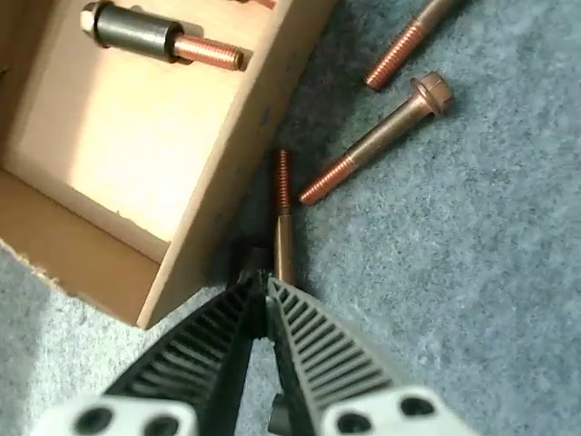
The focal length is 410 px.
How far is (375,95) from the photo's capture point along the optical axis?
0.18 metres

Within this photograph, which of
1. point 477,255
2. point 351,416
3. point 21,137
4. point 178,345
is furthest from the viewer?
point 21,137

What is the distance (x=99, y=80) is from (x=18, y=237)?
0.09 m

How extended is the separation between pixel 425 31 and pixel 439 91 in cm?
2.6

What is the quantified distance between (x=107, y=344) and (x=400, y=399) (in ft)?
0.65

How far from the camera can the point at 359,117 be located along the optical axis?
0.592 ft

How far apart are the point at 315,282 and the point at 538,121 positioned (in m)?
0.12

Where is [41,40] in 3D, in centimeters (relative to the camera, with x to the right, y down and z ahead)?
(-12.8, -9.1, 21.1)

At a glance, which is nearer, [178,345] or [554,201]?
[178,345]

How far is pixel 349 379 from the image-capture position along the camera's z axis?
0.271 ft

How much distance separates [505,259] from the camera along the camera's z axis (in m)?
0.17

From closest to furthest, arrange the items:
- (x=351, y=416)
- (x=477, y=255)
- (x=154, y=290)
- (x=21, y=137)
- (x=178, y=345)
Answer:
(x=351, y=416)
(x=178, y=345)
(x=154, y=290)
(x=477, y=255)
(x=21, y=137)

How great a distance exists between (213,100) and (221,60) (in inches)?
0.77

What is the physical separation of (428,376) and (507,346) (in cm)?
3.7

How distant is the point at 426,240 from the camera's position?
18.0 centimetres

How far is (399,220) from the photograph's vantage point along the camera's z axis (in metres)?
0.18

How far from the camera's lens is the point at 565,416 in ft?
0.58

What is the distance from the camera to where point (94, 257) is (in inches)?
7.51

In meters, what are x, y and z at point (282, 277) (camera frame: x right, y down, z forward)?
(-0.004, 0.027, 0.186)

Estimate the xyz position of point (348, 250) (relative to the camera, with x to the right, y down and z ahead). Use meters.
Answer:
(0.027, 0.015, 0.189)

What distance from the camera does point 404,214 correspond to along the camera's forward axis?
0.18 meters

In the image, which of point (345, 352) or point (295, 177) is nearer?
point (345, 352)
